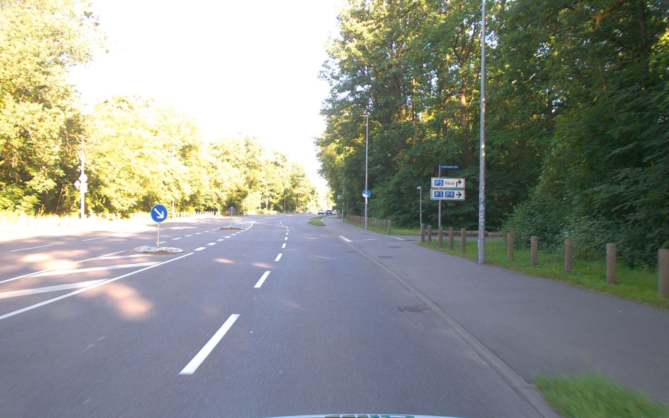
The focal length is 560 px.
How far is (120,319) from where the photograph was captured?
25.8ft

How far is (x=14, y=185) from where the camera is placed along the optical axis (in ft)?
132

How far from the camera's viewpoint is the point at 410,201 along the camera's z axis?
141 ft

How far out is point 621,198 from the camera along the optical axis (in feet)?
45.7

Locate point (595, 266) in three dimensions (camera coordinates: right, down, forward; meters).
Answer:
(5.76, 1.32, 12.68)

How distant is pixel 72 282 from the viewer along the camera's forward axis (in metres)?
11.3

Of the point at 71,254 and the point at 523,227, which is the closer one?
the point at 71,254

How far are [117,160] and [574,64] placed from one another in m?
45.3

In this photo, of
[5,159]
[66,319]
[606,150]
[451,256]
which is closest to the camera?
[66,319]

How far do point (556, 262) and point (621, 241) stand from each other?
239 cm

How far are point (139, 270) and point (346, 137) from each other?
44.1 metres

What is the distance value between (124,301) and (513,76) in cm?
1516

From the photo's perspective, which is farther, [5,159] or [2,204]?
[5,159]

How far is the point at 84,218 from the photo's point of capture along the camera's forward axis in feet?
164

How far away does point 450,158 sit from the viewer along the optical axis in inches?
1772

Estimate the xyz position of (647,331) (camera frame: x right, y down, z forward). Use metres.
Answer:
(3.95, 1.54, 7.22)

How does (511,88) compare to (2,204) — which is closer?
(511,88)

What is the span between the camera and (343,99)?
53883 mm

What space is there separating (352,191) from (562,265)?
55.4 m

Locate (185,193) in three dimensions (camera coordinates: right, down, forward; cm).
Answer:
(-1935, -145, 7047)

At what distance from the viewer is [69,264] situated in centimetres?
1456

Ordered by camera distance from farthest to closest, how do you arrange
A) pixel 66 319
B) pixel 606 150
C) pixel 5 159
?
1. pixel 5 159
2. pixel 606 150
3. pixel 66 319

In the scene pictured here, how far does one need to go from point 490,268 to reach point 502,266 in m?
0.46
